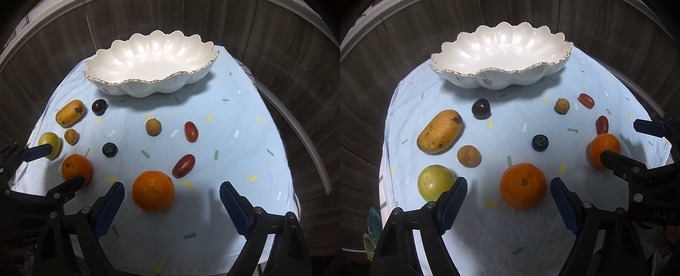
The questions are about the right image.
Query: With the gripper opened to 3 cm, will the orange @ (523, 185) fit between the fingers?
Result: no
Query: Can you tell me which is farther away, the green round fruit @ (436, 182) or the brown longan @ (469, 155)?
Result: brown longan
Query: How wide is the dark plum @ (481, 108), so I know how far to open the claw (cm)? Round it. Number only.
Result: 3
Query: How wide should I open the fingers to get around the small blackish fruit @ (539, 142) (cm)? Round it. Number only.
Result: 2
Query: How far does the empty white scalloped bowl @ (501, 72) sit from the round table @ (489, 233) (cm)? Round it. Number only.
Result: 18
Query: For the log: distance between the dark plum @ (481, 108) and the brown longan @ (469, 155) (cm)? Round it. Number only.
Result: 7
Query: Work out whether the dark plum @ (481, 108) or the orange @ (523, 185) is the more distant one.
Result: dark plum
